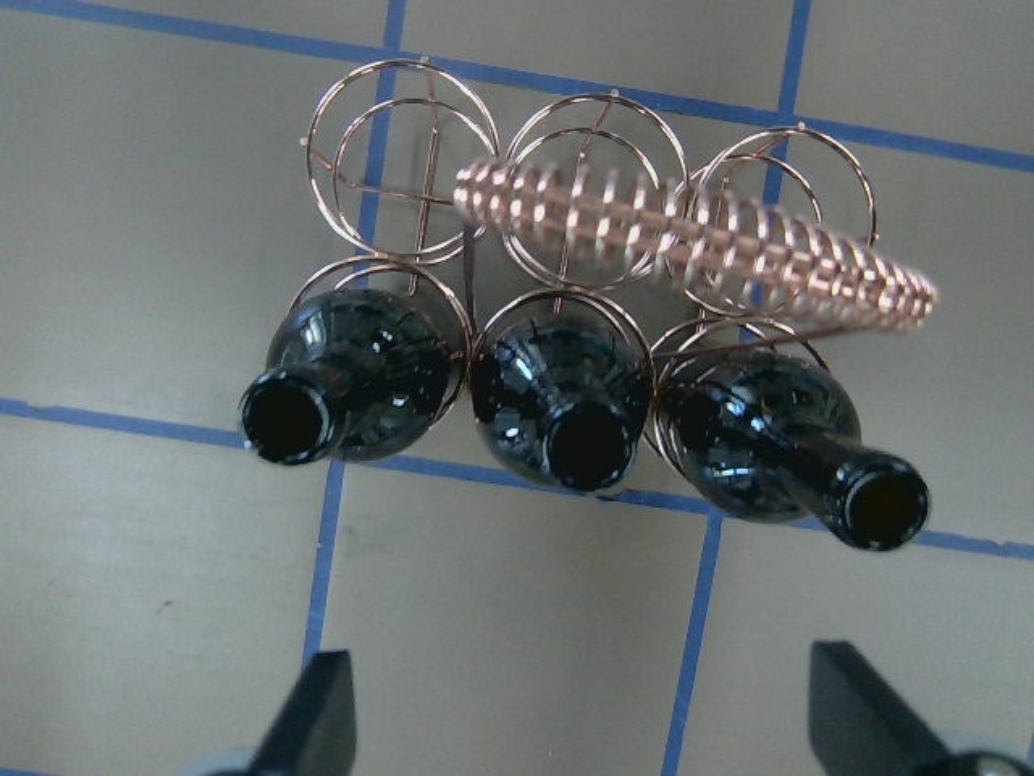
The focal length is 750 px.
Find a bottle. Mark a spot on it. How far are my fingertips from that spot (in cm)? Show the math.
Where the fingertips would meet: at (577, 664), depth ≈ 16.0 cm
Bottle: at (760, 427), depth ≈ 28.3 cm
Ahead = object depth − fingertip depth = 28.3 − 16.0 = 12.3 cm
Right of the fingertips ≈ 7.7 cm
Down from the fingertips ≈ -4.3 cm
Total distance = √(ahead² + right² + down²) = √(12.3² + 7.7² + (-4.3)²) = 15.1 cm
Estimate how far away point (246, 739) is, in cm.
47.2
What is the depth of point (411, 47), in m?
0.434
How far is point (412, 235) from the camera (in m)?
0.444
